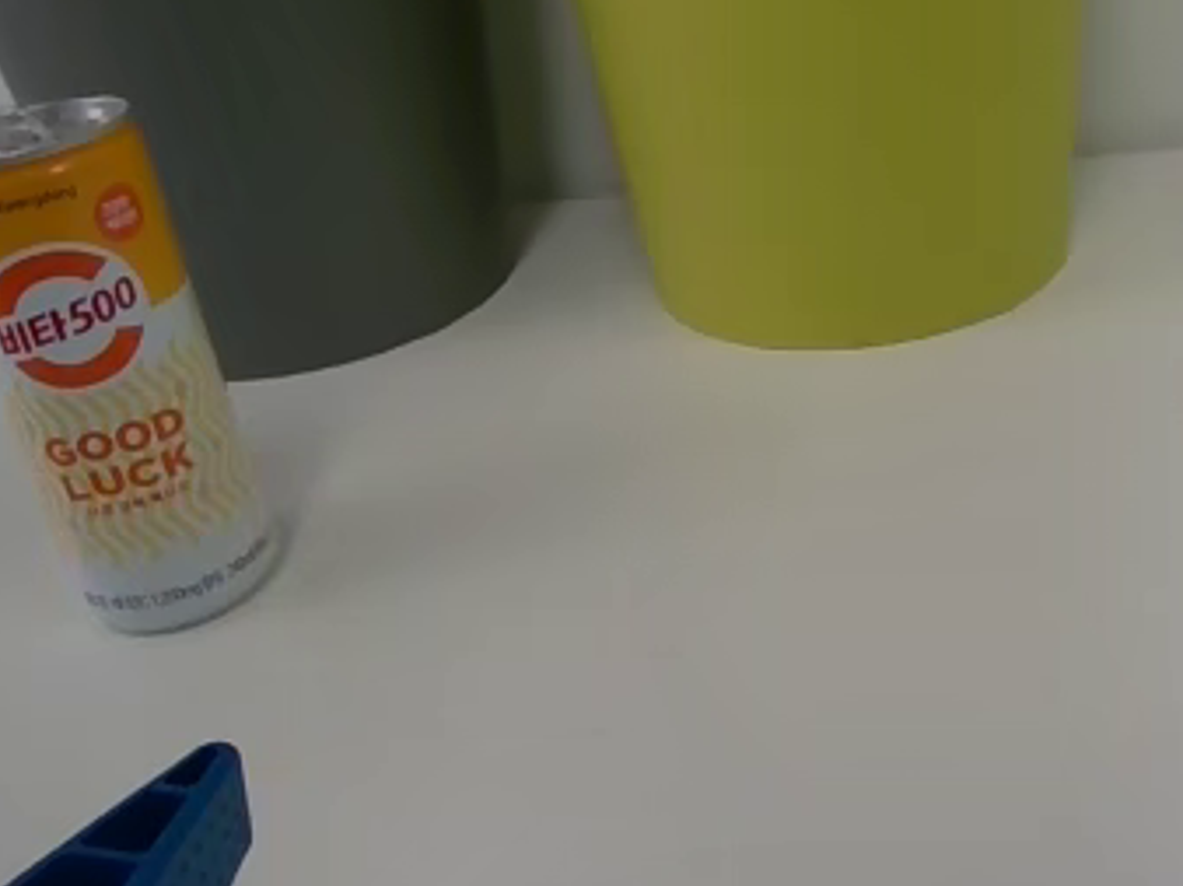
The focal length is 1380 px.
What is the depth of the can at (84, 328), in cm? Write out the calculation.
Physical size ≈ 14.0 cm
Edges: (8, 109), (188, 625)
Size in pixels = √((188 − 8)² + (625 − 109)²) = 546 px
Distance from the camera = focal length × physical size / size in pixels = 1380 × 14.0 / 546 = 35.4 cm
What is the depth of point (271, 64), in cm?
45.7
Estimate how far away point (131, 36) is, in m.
0.44
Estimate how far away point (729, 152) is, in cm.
44.1
